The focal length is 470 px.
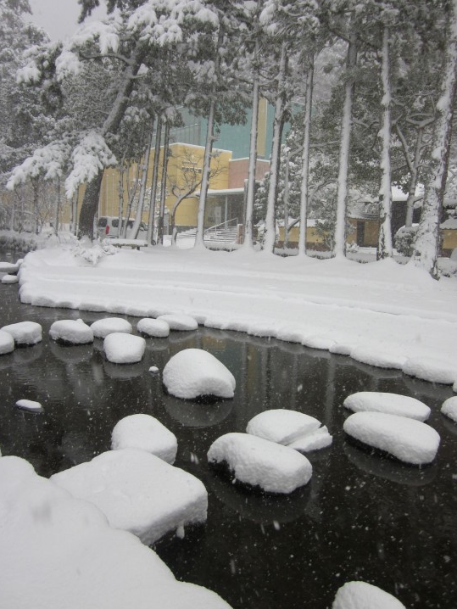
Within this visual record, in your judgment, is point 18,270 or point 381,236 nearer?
point 381,236

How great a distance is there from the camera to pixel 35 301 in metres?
11.4

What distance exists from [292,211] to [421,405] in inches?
942

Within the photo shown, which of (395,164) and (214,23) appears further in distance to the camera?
(395,164)

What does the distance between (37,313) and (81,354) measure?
356 cm

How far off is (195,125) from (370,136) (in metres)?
27.2

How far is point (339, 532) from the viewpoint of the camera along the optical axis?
3.46 metres

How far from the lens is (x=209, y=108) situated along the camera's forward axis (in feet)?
66.2

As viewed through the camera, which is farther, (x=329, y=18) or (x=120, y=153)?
(x=120, y=153)

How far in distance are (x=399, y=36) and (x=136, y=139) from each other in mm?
14070

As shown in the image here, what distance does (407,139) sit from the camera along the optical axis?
818 inches

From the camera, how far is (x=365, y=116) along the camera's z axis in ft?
60.8

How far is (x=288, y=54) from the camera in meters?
16.7

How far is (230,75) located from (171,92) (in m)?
2.64

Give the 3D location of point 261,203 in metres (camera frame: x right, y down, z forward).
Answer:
(2.04, -6.21, 28.77)

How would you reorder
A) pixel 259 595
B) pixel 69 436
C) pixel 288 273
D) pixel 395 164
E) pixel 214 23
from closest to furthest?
pixel 259 595
pixel 69 436
pixel 288 273
pixel 214 23
pixel 395 164

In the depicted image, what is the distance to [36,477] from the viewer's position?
10.4ft

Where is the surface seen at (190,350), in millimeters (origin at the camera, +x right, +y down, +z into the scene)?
(-498, 603, 6088)

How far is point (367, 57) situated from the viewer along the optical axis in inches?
609

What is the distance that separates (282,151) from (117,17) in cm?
1223

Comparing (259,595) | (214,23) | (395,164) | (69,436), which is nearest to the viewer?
(259,595)

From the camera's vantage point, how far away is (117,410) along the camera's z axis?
545 cm

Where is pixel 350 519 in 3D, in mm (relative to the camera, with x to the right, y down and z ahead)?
(945, 1664, 3618)
